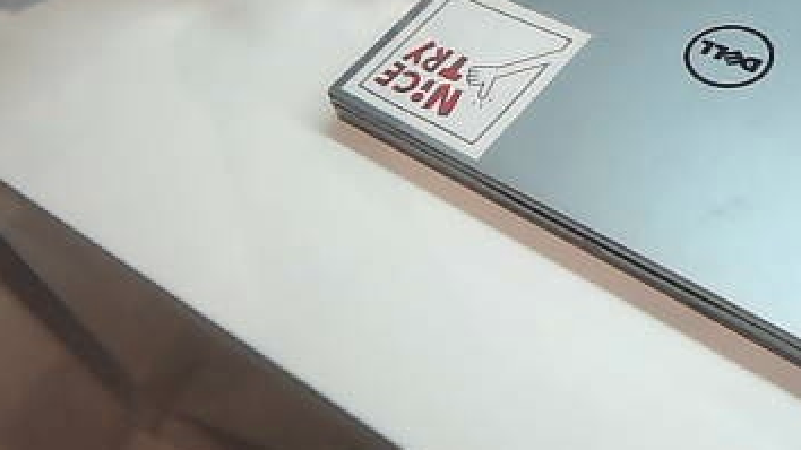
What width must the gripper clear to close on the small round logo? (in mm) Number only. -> 39
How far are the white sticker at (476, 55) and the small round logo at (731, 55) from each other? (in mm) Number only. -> 123
